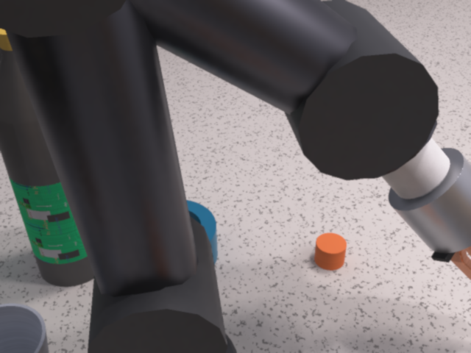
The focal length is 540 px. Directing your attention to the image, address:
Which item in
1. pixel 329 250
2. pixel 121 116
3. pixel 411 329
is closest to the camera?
pixel 121 116

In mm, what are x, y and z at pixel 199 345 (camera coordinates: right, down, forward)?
(-28, 132, 423)

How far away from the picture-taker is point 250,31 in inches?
13.17

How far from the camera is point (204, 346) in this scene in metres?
0.42

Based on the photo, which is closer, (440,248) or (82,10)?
(82,10)

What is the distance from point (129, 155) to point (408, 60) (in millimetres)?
205

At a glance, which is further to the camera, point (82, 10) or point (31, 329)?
point (31, 329)

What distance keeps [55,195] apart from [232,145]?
1.285ft

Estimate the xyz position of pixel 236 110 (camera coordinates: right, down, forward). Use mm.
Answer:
(2, -124, 1016)

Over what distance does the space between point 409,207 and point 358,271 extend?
0.22 m

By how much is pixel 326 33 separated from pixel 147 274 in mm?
214

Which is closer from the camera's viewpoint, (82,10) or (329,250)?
(82,10)

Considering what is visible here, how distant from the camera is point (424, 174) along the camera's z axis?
1.503 ft

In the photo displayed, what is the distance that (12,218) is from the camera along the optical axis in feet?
2.54

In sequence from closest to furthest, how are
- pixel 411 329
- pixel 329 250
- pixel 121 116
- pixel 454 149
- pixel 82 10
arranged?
pixel 82 10, pixel 121 116, pixel 454 149, pixel 411 329, pixel 329 250

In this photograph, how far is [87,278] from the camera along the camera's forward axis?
66.7 centimetres

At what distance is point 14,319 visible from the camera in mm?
516

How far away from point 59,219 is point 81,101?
32.7 cm

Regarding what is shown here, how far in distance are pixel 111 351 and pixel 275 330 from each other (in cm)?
24.3

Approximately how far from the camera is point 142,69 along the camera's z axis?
319 mm

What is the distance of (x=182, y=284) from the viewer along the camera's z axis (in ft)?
1.38

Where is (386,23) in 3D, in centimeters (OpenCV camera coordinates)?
(38.2, -38.6, 136.6)

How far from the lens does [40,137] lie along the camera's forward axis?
0.54 meters
